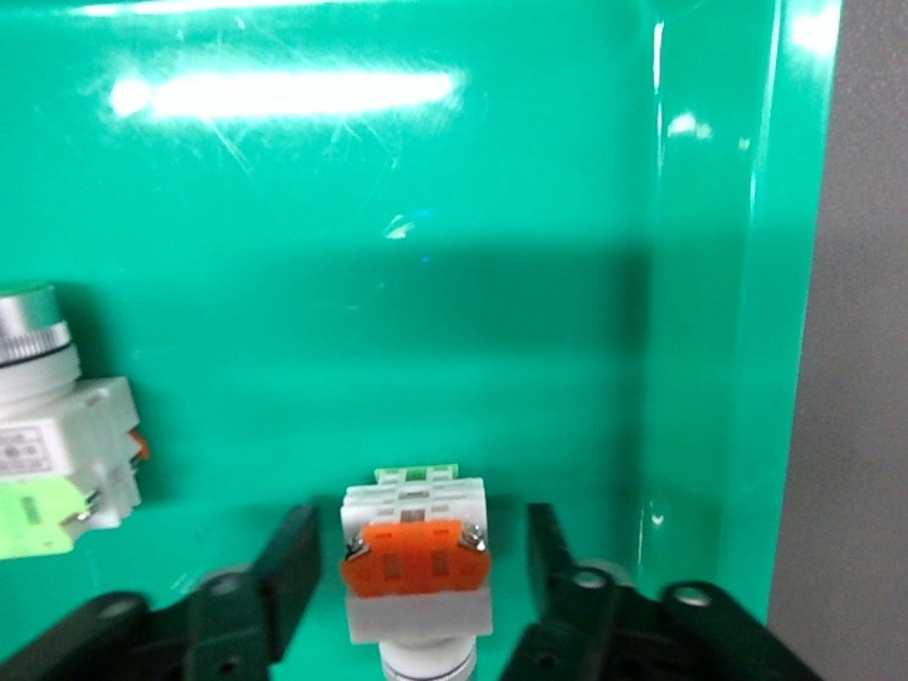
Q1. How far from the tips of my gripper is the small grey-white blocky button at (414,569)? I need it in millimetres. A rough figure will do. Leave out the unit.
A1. 30

